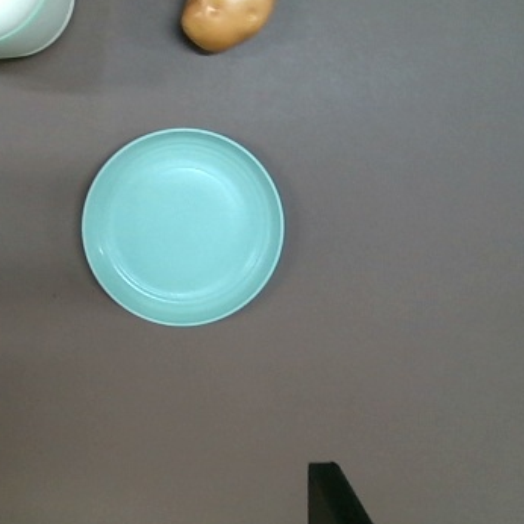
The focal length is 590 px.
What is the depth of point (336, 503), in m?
0.115
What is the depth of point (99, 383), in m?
0.640
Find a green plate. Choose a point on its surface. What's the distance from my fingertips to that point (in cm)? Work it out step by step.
Where the fingertips would meet: pixel (141, 457), depth ≈ 15.5 cm
Green plate: pixel (184, 224), depth ≈ 59.2 cm
Ahead = object depth − fingertip depth = 59.2 − 15.5 = 43.7 cm
Right of the fingertips ≈ 1.6 cm
Down from the fingertips ≈ -8.6 cm
Total distance = √(ahead² + right² + down²) = √(43.7² + 1.6² + (-8.6)²) = 44.6 cm
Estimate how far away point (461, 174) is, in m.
0.590
